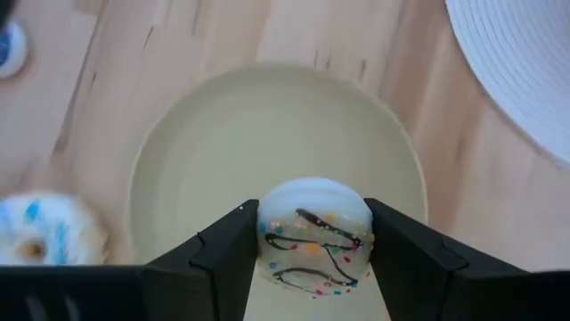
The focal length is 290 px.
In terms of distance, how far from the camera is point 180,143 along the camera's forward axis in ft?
0.664

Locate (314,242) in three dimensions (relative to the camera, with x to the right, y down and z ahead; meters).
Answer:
(0.008, 0.024, 0.088)

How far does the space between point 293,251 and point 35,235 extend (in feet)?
0.637

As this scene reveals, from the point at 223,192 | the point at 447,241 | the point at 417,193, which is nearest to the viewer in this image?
the point at 447,241

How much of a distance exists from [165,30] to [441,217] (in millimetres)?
251

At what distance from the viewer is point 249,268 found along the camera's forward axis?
8.8 centimetres

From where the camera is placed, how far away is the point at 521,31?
0.210 meters

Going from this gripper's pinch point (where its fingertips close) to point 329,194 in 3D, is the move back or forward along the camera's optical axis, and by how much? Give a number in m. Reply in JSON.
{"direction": "back", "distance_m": 0.021}

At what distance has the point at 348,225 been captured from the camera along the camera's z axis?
87 millimetres

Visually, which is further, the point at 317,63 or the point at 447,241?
the point at 317,63

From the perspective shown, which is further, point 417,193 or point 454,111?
point 454,111

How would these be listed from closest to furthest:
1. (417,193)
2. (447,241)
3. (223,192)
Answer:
(447,241), (417,193), (223,192)

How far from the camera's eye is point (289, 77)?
0.197m

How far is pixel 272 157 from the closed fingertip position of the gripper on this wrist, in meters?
0.103

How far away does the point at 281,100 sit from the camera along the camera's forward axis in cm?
19.8

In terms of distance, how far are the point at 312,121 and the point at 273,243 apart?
0.130 meters

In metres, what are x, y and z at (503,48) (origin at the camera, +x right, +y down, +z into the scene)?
(0.159, -0.084, 0.210)

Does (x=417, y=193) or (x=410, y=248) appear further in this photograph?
(x=417, y=193)

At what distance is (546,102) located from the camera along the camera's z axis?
207 millimetres

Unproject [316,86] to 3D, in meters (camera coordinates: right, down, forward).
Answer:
(0.020, -0.053, 0.197)

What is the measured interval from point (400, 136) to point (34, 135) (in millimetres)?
273

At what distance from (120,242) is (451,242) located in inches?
8.77

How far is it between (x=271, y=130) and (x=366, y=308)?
13.4cm

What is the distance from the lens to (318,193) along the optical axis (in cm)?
8.9

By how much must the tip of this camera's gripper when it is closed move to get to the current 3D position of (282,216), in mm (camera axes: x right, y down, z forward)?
(-11, -3, -22)

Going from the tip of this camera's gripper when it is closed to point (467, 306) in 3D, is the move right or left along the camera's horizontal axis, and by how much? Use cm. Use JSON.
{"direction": "right", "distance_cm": 2.4}

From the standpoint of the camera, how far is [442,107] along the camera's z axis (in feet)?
0.696
